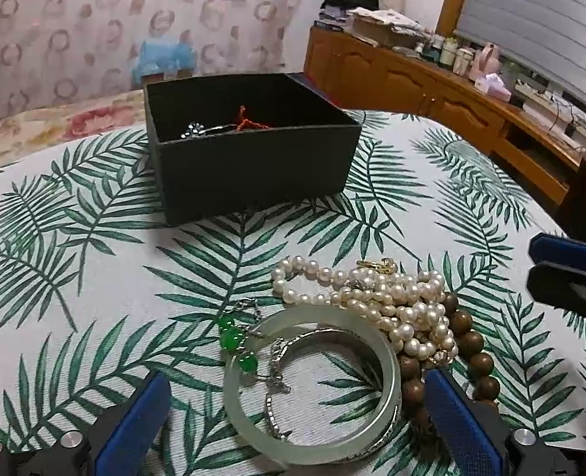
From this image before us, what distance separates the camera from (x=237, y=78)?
0.839 feet

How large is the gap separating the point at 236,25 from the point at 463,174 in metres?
1.969

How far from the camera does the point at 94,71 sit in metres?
1.465

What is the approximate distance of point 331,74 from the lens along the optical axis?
1885mm

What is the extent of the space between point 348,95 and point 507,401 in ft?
6.325

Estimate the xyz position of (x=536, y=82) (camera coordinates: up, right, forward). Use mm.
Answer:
(873, 1242, 1173)

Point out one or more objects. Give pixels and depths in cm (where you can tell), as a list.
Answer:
- black square cardboard box (247, 156): 17.6 cm
- white pearl necklace (382, 302)
- pale green jade bangle (314, 443)

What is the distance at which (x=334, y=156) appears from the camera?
205mm

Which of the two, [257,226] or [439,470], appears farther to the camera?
[257,226]

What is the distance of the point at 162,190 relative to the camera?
168mm

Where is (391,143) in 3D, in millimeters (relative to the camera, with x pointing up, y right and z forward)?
(104, 105, 328)

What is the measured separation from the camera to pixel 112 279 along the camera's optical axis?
153 mm

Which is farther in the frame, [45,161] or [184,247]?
[45,161]

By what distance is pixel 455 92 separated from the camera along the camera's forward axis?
1.179 m

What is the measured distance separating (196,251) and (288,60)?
225.6 cm

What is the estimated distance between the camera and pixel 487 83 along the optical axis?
1.092 meters

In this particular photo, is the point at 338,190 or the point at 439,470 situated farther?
the point at 338,190

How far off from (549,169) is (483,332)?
3.896ft
